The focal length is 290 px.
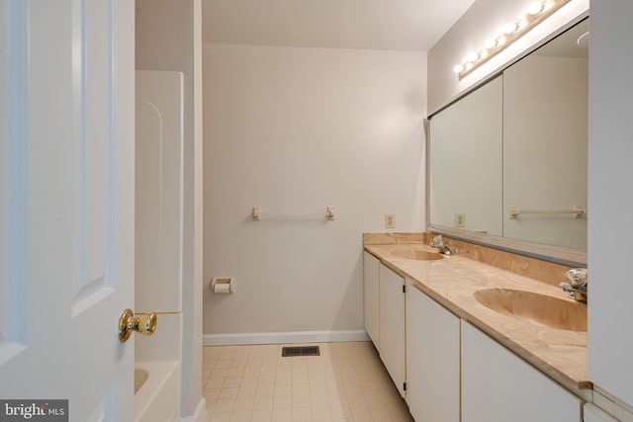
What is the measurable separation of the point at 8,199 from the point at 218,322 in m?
2.27

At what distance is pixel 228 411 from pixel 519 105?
89.6 inches

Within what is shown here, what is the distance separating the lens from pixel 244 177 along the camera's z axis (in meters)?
2.37

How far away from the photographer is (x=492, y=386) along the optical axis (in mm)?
836

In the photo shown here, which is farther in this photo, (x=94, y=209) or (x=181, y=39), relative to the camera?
(x=181, y=39)

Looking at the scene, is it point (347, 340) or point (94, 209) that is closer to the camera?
point (94, 209)

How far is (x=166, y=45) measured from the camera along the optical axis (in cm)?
141

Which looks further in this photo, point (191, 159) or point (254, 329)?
point (254, 329)

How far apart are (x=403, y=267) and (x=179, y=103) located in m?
1.42

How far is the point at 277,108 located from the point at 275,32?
21.5 inches

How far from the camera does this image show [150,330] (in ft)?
2.13

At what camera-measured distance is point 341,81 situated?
2418mm

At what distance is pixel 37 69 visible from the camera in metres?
0.39

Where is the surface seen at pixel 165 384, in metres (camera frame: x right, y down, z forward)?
(-0.63, 0.72, 1.19)

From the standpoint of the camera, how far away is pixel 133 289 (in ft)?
2.26

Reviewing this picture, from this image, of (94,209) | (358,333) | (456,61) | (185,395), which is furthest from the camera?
(358,333)

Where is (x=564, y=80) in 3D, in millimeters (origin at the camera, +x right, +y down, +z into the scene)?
(1038, -547, 1200)

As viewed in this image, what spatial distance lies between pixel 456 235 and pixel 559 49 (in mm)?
1217

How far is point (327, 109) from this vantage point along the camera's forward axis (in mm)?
2404

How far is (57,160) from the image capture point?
1.40 feet

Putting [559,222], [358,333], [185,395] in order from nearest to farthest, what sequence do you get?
[559,222] < [185,395] < [358,333]

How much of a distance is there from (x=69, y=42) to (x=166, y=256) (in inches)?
43.6

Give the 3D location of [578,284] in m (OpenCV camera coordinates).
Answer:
(0.94, 0.26, 1.03)
